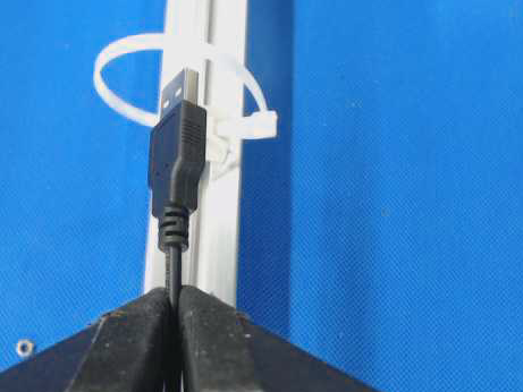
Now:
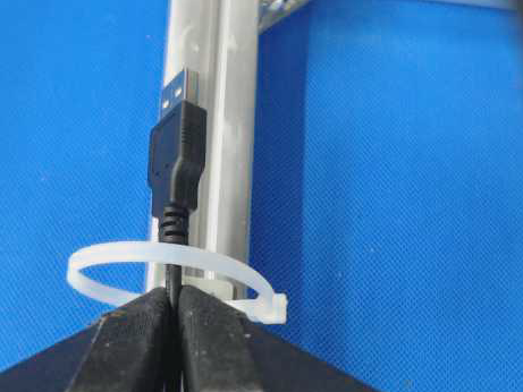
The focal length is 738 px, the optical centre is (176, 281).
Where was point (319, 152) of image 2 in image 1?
[307, 25]
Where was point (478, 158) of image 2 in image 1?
[446, 31]
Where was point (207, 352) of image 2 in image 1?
on the gripper
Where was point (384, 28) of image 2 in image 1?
out of view
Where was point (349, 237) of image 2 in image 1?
[334, 94]
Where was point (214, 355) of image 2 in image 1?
on the gripper
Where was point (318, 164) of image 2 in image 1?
[306, 35]
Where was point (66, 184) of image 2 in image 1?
[87, 50]
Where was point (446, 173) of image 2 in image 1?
[418, 43]
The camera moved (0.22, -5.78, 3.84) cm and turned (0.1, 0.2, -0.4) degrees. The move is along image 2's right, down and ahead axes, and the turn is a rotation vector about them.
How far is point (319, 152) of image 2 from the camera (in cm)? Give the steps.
In image 1: (307, 25)
Lens distortion: small
Without the rotation = (307, 25) rotated by (-0.1, -0.2, 0.4) degrees = (306, 28)
Shift in y = 28 − 152 = -124 px
Pixels from centre = 28 − 281 = -253 px
Depth = (focal length × move down − pixels from centre × move ahead) ÷ shift = (738 × (-5.78) − (-253) × 3.84) ÷ (-124) = (-4265.64 − (-971.52)) ÷ (-124) = -3294.12 ÷ (-124) = 26.6 cm
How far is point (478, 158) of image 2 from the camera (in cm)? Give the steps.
In image 1: (446, 31)
Lens distortion: small
Without the rotation = (446, 31) rotated by (-0.1, -0.2, 0.4) degrees = (445, 35)
Shift in y = 35 − 158 = -123 px
Pixels from centre = 35 − 281 = -246 px
Depth = (focal length × move down − pixels from centre × move ahead) ÷ shift = (738 × (-5.78) − (-246) × 3.84) ÷ (-123) = (-4265.64 − (-944.64)) ÷ (-123) = -3321 ÷ (-123) = 27.0 cm
